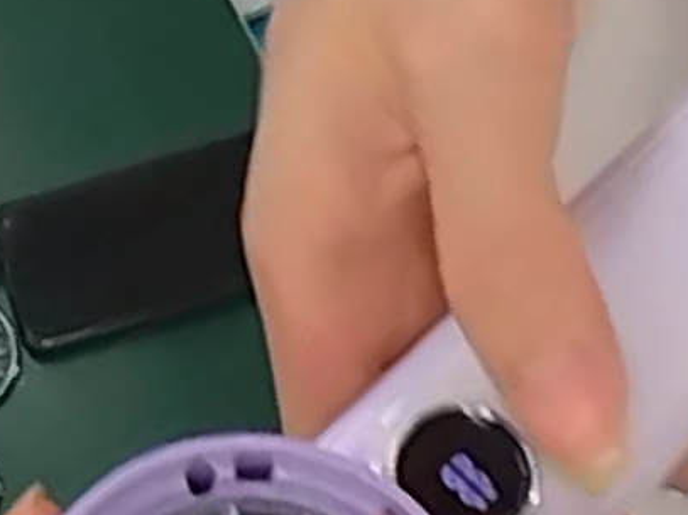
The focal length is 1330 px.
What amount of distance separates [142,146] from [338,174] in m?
0.439

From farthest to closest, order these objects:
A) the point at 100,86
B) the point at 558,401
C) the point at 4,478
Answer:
the point at 100,86
the point at 4,478
the point at 558,401

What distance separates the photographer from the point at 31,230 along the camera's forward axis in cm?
61.5

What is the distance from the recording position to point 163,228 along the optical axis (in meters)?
0.622

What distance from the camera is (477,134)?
190mm

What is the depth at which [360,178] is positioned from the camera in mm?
213

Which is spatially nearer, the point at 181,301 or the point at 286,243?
the point at 286,243

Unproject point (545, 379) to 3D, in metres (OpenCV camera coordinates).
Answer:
(0.028, 0.017, 0.191)

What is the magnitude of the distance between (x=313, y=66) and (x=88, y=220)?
423 mm

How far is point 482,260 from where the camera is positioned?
0.192 meters

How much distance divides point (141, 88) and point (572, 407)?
1.632 ft

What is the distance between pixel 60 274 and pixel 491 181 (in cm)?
44.6

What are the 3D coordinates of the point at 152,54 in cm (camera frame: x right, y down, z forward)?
(-9.7, -10.3, 66.9)

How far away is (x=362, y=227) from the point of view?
0.214 meters

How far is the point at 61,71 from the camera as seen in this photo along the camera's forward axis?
0.666m

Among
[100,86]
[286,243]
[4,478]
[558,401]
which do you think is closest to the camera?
[558,401]

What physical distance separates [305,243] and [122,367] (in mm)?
398

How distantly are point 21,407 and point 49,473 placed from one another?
0.110ft

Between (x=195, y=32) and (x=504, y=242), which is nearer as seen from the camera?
(x=504, y=242)

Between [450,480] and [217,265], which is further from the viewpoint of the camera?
[217,265]

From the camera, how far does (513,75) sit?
0.190 meters

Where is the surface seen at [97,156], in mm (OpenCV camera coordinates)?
(-120, -49, 638)

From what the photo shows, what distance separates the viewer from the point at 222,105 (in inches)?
25.44
